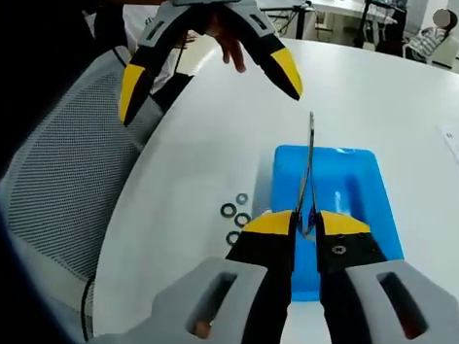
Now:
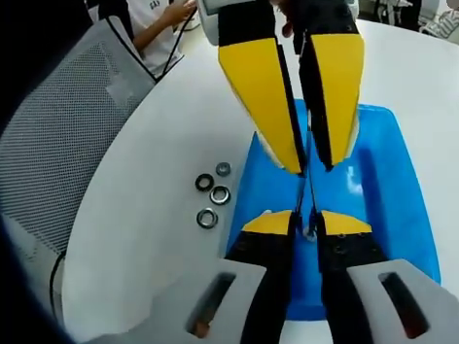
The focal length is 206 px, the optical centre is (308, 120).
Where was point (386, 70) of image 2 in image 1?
[369, 102]
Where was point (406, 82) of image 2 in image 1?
[386, 113]
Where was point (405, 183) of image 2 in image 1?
[380, 205]
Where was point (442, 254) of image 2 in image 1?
[412, 256]
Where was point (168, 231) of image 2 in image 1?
[201, 248]
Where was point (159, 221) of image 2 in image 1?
[192, 239]
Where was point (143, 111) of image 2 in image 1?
[156, 139]
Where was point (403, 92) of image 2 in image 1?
[383, 124]
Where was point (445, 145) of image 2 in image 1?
[417, 171]
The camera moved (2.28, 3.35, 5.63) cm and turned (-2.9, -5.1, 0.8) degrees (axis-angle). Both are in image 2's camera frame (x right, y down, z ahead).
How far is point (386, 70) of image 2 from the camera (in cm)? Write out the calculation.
In image 1: (369, 102)
Lens distortion: too large to triangulate
Depth ≈ 37.1 cm
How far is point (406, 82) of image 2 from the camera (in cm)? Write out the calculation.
In image 1: (386, 113)
Lens distortion: too large to triangulate
Depth ≈ 34.4 cm
